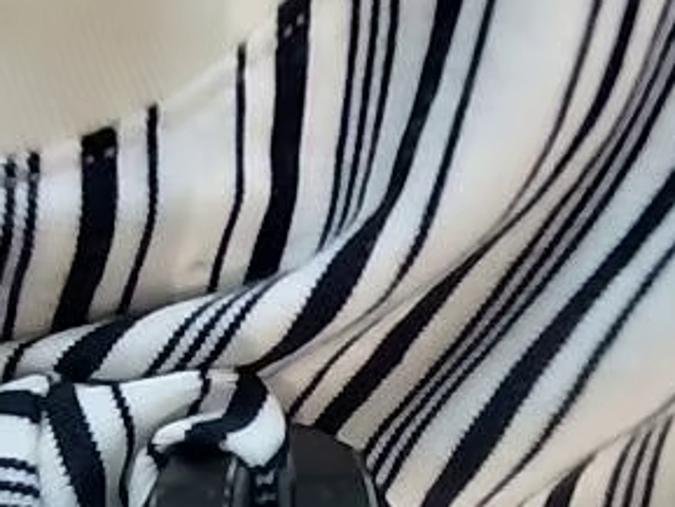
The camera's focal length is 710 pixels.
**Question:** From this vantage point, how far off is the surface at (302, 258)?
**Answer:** I'd say 3.7 inches.

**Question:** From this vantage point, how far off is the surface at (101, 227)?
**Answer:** I'd say 3.5 inches.

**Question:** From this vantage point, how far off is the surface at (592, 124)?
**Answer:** I'd say 3.7 inches.

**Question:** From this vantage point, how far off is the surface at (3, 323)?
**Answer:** I'd say 3.4 inches.

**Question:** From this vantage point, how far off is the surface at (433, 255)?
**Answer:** I'd say 3.6 inches.

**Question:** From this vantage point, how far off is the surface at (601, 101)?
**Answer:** I'd say 3.7 inches.

